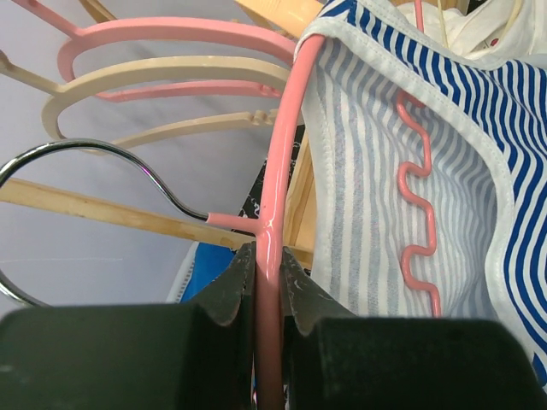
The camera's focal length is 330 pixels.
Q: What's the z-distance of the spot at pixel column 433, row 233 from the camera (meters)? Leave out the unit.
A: 0.188
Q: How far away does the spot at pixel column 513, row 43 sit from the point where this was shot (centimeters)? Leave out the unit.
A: 43.8
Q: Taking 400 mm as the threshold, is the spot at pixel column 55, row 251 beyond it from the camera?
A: yes
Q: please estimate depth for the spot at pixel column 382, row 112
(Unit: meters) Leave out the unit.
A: 0.183
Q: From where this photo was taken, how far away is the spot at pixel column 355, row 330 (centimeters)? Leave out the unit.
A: 3.6
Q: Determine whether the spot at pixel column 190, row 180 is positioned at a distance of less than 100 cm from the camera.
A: yes
